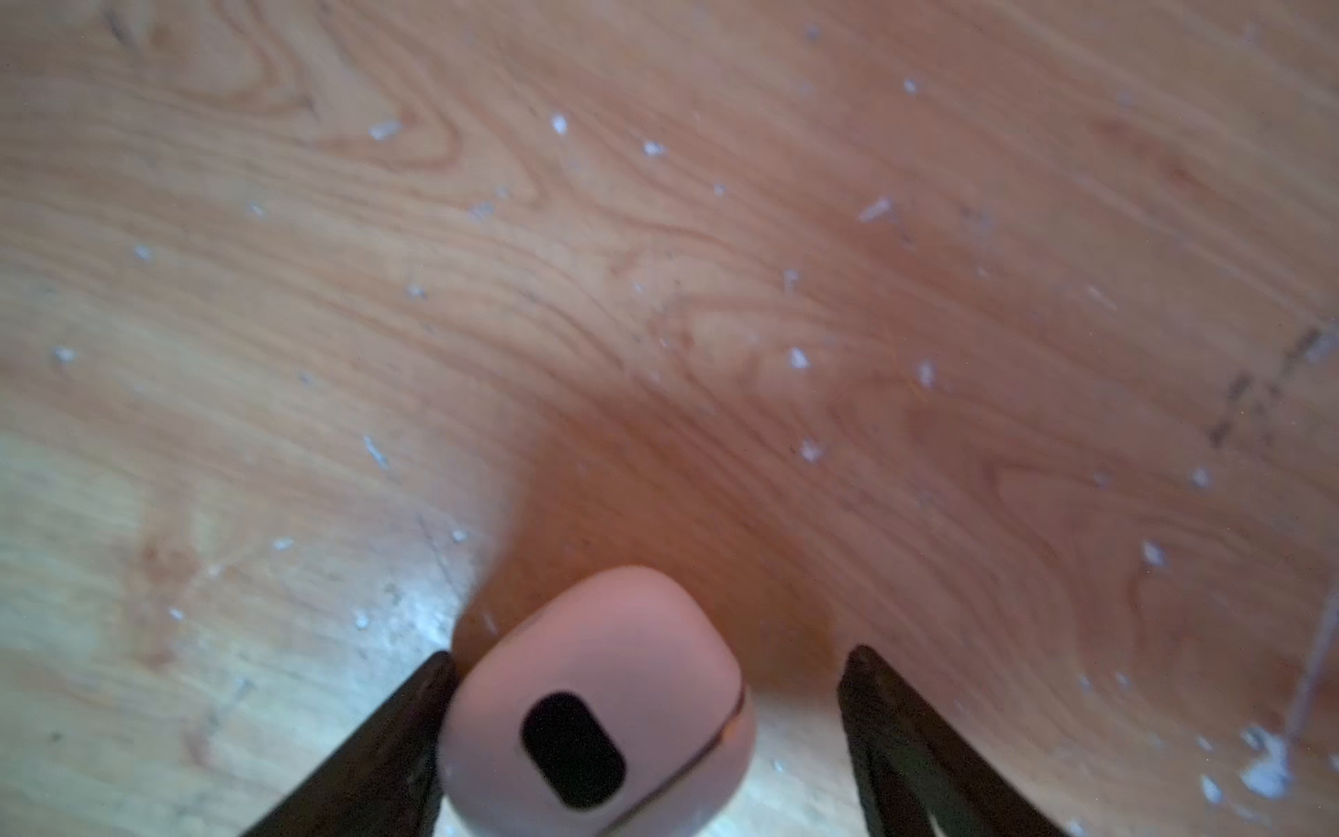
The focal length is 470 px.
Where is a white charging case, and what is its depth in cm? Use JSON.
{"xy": [602, 722], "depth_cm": 7.7}
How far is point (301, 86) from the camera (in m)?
0.089
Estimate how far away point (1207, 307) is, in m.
0.099
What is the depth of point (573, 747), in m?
0.076
